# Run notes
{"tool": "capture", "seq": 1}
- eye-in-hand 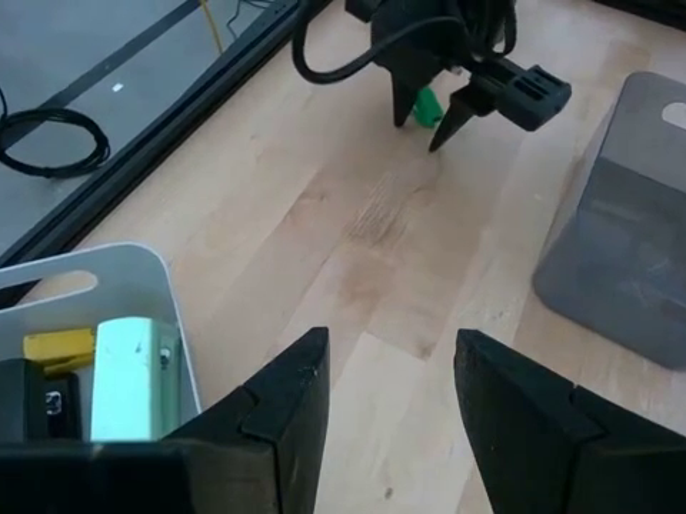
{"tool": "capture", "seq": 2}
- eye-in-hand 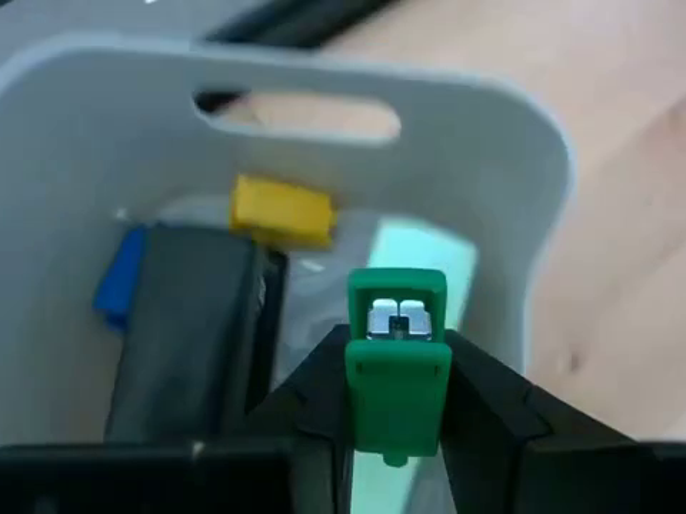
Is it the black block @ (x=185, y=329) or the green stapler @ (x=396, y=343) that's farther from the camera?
The black block

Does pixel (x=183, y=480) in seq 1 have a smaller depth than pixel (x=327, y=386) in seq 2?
Yes

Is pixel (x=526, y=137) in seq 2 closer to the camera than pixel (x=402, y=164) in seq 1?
Yes

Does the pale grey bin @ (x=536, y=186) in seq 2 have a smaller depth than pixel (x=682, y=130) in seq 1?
Yes

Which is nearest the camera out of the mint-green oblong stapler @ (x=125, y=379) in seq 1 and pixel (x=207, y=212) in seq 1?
The mint-green oblong stapler @ (x=125, y=379) in seq 1

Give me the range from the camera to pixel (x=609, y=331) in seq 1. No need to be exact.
311 mm

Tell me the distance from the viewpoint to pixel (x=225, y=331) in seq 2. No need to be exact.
118 mm

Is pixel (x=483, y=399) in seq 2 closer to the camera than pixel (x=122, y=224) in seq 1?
Yes

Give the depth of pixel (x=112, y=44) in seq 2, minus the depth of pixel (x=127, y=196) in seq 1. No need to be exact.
-243 mm

